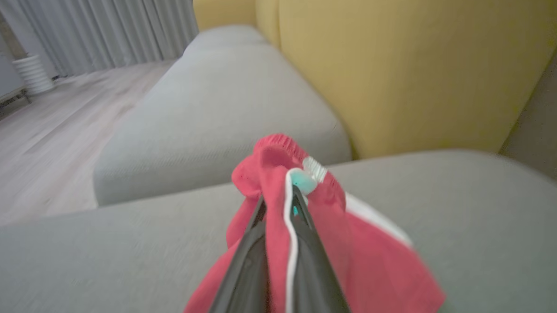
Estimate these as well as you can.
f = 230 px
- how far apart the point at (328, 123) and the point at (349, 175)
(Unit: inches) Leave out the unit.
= 8.7
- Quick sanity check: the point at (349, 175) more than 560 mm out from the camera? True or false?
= false
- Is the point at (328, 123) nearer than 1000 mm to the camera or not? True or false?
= true
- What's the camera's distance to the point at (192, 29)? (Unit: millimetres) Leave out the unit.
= 3030
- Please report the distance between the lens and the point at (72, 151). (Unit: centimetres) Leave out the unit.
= 124.2
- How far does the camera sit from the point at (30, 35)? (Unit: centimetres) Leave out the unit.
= 261.0
